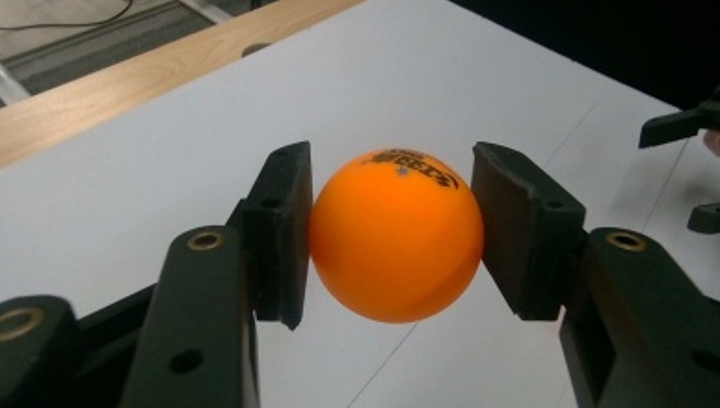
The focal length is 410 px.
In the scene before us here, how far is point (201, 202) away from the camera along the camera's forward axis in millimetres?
299

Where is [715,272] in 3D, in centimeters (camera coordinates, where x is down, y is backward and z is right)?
(5.4, -30.6, 27.7)

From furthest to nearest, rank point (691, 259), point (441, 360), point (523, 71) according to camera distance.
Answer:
point (523, 71) > point (691, 259) > point (441, 360)

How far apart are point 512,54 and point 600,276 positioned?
477 millimetres

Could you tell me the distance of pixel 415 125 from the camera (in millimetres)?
380

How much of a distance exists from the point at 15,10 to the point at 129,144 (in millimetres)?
1912

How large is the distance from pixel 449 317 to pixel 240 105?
10.18 inches

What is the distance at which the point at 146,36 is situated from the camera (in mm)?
1630

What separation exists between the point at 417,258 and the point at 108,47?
1860mm

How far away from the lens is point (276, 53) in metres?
0.43

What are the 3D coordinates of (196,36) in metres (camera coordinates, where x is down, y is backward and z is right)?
(-0.196, -0.476, -0.191)

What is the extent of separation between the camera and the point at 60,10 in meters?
1.68

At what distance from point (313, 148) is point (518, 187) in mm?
272

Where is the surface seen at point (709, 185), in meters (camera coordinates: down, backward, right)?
(-0.017, -0.371, 0.329)

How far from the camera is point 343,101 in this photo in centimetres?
39.1

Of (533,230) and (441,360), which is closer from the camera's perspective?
(533,230)

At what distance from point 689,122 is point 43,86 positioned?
5.668 feet

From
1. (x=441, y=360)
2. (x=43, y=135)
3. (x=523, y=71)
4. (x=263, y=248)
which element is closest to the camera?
(x=263, y=248)

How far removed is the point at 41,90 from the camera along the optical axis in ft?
4.45

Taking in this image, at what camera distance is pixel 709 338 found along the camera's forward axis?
5.5 centimetres

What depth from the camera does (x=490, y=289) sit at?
0.913 feet

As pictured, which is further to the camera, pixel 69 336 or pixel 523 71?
pixel 523 71

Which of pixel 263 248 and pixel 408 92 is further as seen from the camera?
pixel 408 92
